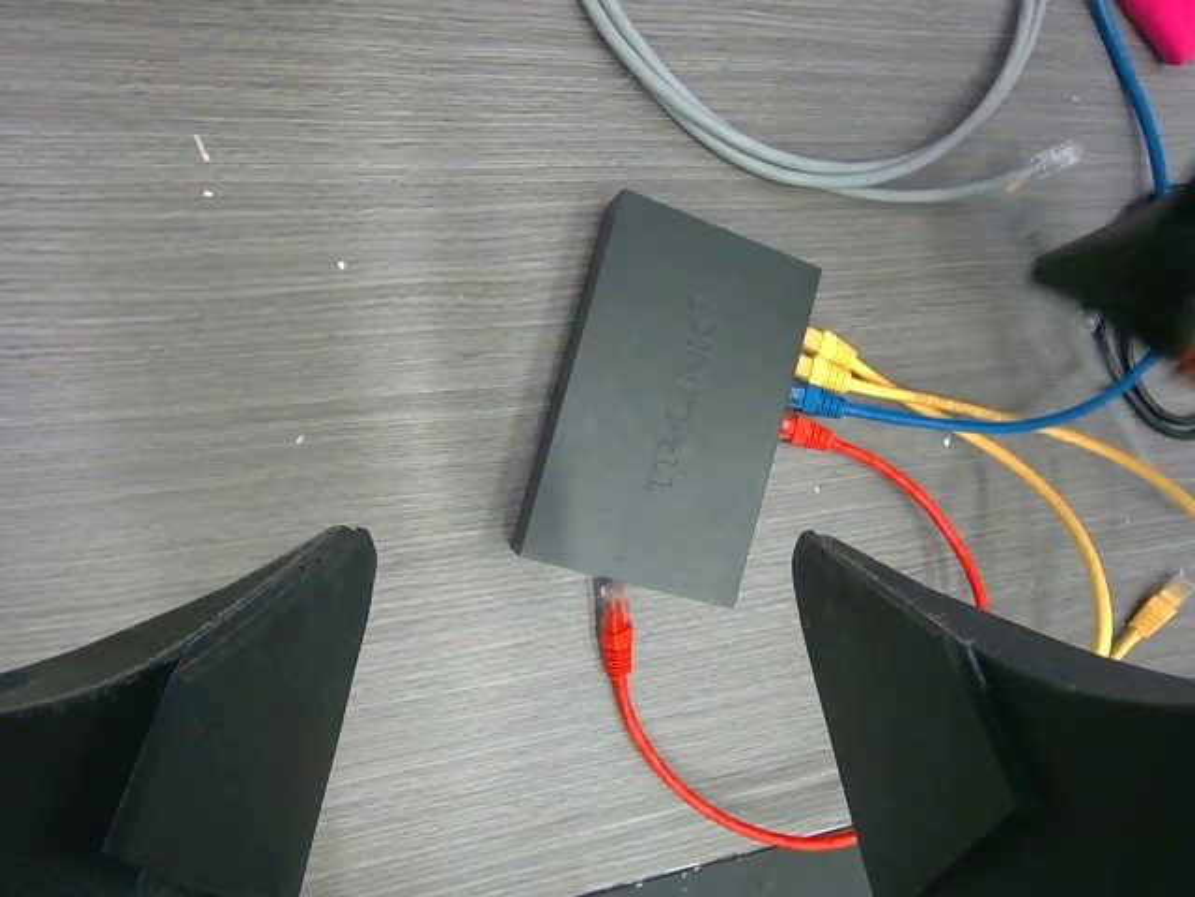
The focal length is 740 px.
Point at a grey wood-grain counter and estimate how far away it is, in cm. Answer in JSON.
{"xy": [281, 281], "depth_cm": 29.1}
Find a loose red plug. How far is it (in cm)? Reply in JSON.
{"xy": [613, 626], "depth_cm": 31.9}
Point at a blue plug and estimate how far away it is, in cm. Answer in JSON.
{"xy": [807, 397], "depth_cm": 33.7}
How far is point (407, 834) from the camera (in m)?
0.309
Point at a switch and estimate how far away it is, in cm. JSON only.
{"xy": [673, 421], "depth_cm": 31.1}
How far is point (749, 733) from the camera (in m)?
0.352
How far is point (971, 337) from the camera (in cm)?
38.3
